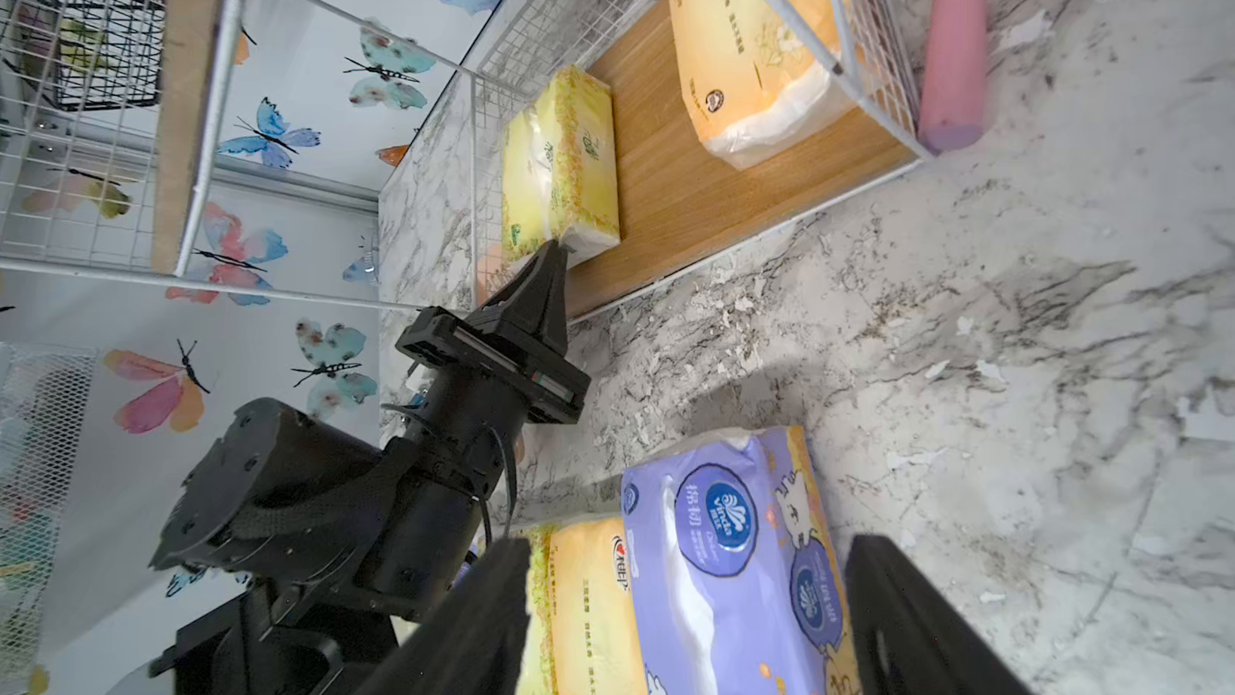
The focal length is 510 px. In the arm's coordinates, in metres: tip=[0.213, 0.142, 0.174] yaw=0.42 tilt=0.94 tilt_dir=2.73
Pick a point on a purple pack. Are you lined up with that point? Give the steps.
Purple pack: at (739, 601)
Going straight down, the gripper lands at: (948, 465)
Gap right in the picture ≈ -0.071 m
Gap up in the picture ≈ -0.055 m
Picture right, in the arm's axes = (cos(yaw), sin(yaw)) = (cos(0.42), sin(0.42)) = (0.913, 0.408)
Picture up, in the arm's axes = (-sin(yaw), cos(yaw)) = (-0.408, 0.913)
Move = gap right · picture right + gap up · picture up = -0.071 · (0.913, 0.408) + (-0.055) · (-0.408, 0.913) = (-0.042, -0.079) m
New position = tip + move = (0.213, 0.142) + (-0.042, -0.079) = (0.171, 0.063) m
Distance to move = √((-0.042)² + (-0.079)²) = 0.089 m
Lined up (within 0.02 m)? 0.089 ≥ 0.02, so no
